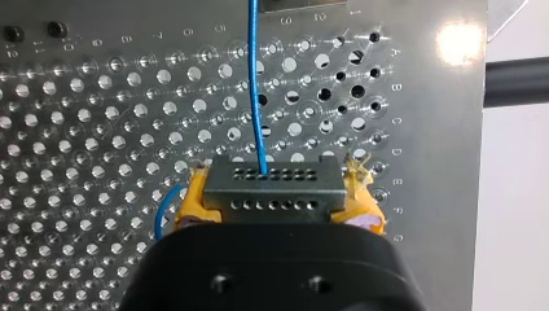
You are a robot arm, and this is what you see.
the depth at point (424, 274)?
The distance between the lens and point (424, 274) is 29.4 centimeters.
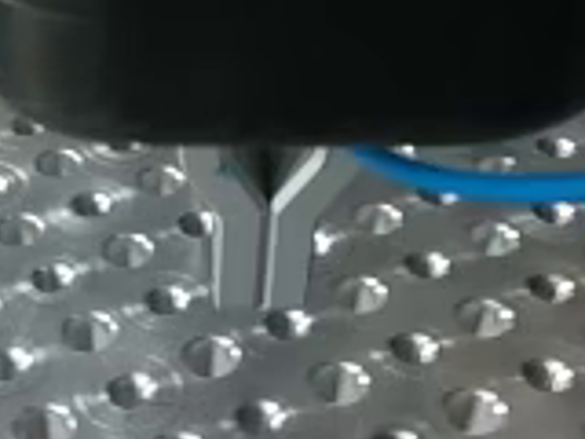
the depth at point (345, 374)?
The distance between the lens and point (345, 374) is 17.2 centimeters.
